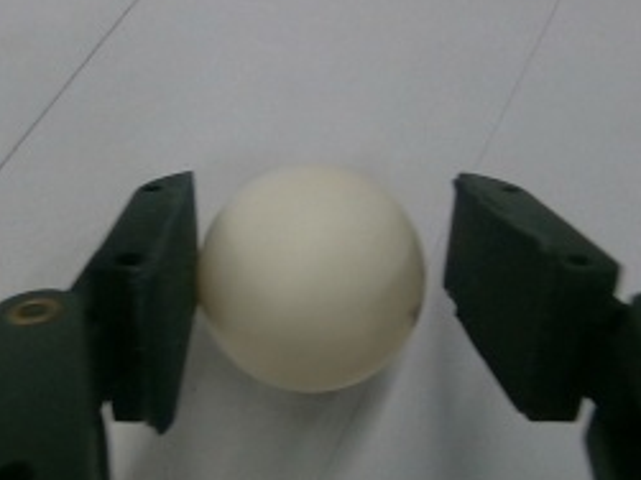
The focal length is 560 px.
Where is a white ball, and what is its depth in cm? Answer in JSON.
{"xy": [312, 259], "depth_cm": 9.0}
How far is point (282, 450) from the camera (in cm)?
11.1
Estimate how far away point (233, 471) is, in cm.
10.9
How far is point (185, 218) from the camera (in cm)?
9.6
